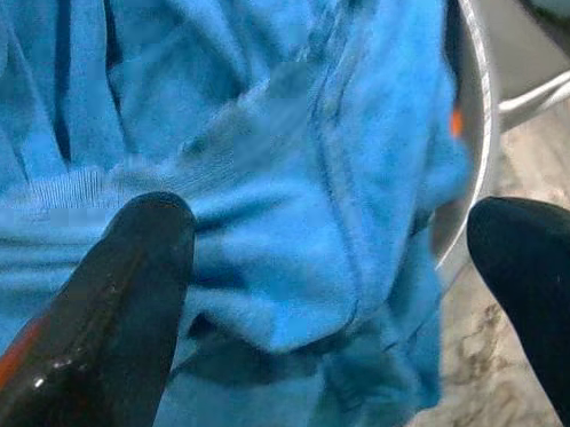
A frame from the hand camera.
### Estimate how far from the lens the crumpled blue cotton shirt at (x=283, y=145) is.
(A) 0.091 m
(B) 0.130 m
B

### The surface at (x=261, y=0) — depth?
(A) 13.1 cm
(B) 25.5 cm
A

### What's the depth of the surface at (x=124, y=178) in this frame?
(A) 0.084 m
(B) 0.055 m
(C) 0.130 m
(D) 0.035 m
C

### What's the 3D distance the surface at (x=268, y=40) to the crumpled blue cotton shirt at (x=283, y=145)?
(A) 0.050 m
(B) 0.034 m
B

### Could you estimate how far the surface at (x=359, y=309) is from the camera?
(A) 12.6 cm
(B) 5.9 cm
A

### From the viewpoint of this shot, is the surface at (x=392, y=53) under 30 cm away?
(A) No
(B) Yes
B

